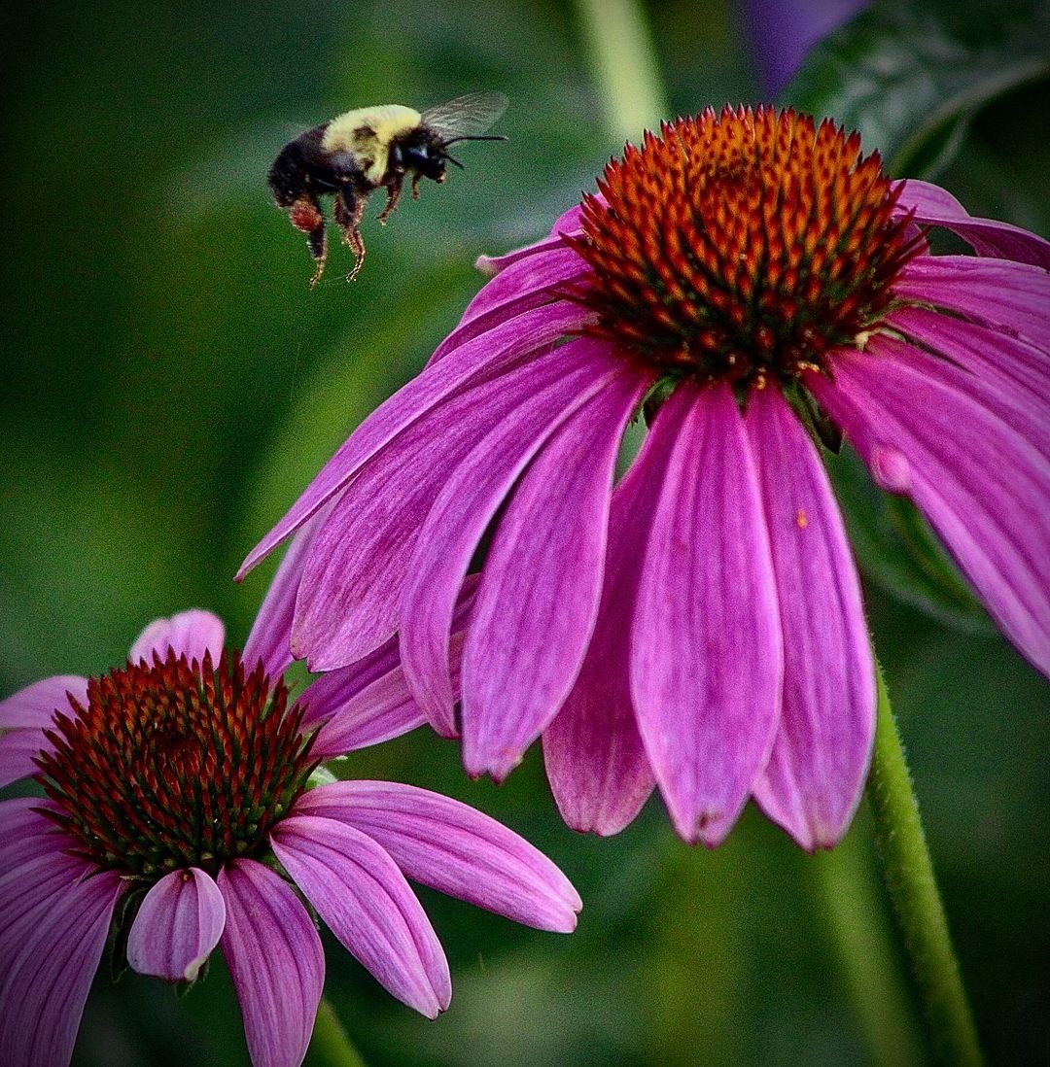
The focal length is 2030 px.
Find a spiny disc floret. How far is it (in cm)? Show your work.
Position in the image: (740, 244)
Edge pixels: (589, 263), (909, 222)
Span in the image = √((909 - 589)² + (263 - 222)²) = 323 px
Real span ≈ 2.9 cm
Distance from the camera = focal length · real span / span in the image = 2030 · 2.9 / 323 = 18.2 cm
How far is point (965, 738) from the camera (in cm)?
22.1
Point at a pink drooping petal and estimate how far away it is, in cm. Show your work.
Position in the image: (708, 620)
Edge pixels: (708, 390), (708, 844)
Span in the image = 844 - 390 = 454 px
Real span ≈ 3.6 cm
Distance from the camera = focal length · real span / span in the image = 2030 · 3.6 / 454 = 16.1 cm
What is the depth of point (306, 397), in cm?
22.9
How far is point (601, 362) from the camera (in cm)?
18.7
